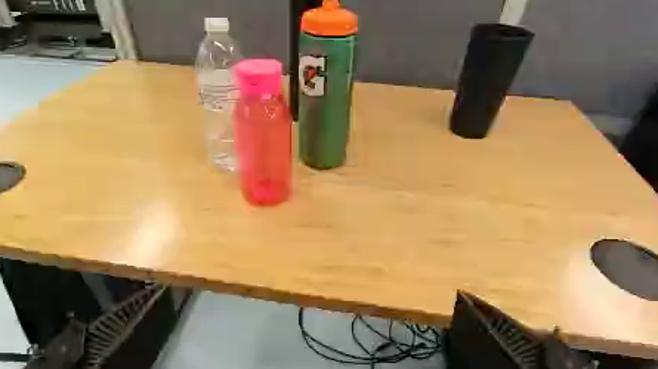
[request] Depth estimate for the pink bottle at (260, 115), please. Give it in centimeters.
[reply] I'd estimate 37.9 cm.
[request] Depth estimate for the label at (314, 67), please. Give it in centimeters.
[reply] I'd estimate 43.2 cm.
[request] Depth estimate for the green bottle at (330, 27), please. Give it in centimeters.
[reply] I'd estimate 40.4 cm.
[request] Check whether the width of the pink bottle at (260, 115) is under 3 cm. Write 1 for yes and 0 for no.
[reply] 0
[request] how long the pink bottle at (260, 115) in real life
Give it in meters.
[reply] My estimate is 0.168 m.
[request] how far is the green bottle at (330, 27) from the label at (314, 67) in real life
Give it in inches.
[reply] Somewhere around 1.9 in.
